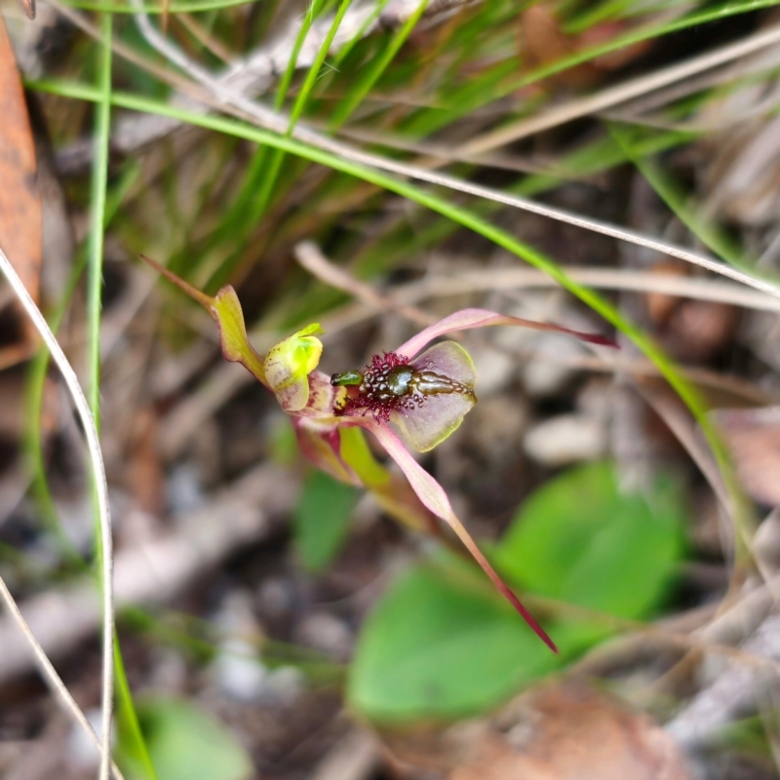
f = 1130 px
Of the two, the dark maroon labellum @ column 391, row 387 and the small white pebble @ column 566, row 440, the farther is the small white pebble.
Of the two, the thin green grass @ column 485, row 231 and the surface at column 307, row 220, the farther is the surface at column 307, row 220.
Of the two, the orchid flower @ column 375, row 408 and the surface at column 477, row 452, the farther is the surface at column 477, row 452.
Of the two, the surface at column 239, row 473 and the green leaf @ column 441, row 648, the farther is the surface at column 239, row 473.
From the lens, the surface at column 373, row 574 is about 12.1 centimeters away.
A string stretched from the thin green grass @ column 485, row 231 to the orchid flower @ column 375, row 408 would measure 1.5 centimeters.
